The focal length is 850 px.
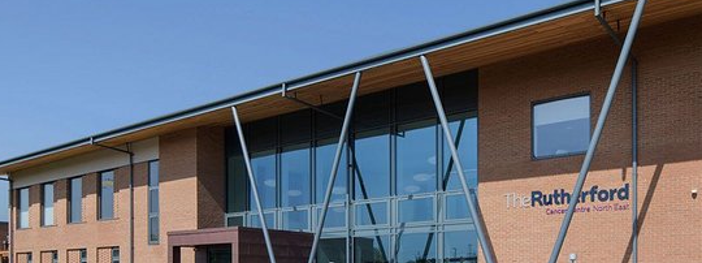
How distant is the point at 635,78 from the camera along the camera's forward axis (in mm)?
16875

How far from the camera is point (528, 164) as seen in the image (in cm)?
1840

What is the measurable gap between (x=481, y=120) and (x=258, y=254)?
7.33 metres

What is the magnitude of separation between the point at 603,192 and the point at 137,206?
54.9ft

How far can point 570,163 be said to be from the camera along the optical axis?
58.0 ft

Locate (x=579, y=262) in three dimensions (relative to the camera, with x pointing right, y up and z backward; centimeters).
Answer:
(465, -267, -1729)

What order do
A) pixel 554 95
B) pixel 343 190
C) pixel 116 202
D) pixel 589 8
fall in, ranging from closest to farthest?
pixel 589 8 → pixel 554 95 → pixel 343 190 → pixel 116 202

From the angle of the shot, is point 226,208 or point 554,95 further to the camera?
point 226,208

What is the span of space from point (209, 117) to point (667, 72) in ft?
43.2

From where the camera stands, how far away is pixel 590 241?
17.1 m

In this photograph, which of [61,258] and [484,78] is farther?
[61,258]

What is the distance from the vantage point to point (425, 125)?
21307 mm

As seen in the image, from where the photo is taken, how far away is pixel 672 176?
16103mm

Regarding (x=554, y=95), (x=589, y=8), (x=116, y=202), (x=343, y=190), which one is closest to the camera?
(x=589, y=8)

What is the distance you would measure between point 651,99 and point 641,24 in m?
1.49

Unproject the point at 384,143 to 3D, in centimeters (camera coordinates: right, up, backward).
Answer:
(87, -33, -2223)

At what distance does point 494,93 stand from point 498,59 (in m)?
0.84

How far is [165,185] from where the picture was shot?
2700 cm

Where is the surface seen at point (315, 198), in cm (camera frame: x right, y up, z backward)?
(-101, -189, -2384)

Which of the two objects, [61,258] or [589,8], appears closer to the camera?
[589,8]

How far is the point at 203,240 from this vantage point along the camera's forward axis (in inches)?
913

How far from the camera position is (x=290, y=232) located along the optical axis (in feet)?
76.1

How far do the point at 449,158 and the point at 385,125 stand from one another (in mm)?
2381
